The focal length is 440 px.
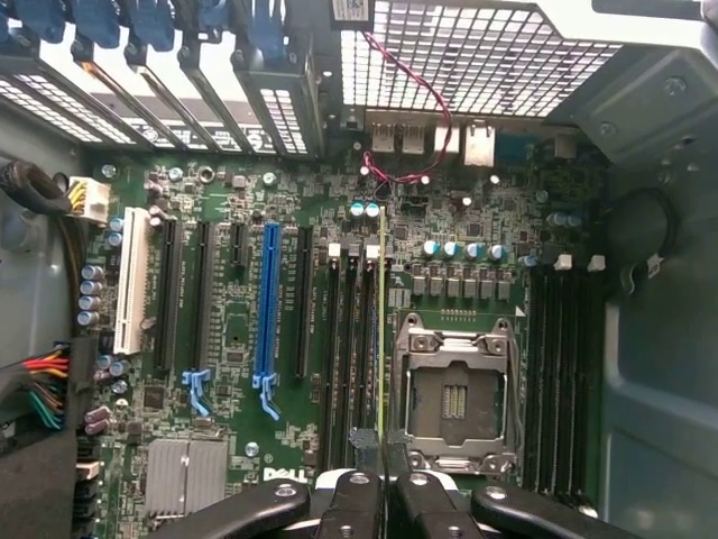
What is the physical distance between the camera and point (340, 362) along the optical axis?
27.0 centimetres

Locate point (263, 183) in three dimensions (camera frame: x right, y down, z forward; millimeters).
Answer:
(-60, -57, 277)

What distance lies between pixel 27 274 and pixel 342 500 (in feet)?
0.75

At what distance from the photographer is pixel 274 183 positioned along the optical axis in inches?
10.87

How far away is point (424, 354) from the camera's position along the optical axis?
265 millimetres

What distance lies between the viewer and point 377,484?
107mm

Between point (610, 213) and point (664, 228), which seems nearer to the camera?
point (664, 228)

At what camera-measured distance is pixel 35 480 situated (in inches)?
8.34

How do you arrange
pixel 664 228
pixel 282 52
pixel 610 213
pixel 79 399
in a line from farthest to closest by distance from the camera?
pixel 610 213
pixel 79 399
pixel 664 228
pixel 282 52

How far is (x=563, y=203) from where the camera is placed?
10.97 inches

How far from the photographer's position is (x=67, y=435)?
237 mm

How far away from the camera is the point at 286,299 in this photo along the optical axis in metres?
0.27

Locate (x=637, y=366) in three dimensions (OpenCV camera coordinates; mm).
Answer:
(158, 52, 248)

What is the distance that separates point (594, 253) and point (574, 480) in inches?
5.50

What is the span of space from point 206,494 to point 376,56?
25.4 cm

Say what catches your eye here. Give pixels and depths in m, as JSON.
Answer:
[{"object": "processor socket", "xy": [453, 387], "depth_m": 0.269}]

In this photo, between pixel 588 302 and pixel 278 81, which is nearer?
pixel 278 81
